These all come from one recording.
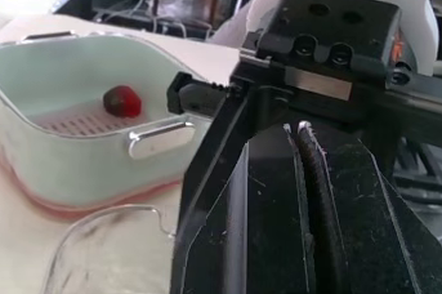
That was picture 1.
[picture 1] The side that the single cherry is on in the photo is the left.
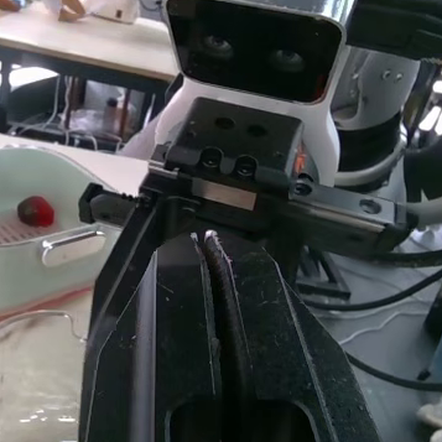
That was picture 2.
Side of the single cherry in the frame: left.
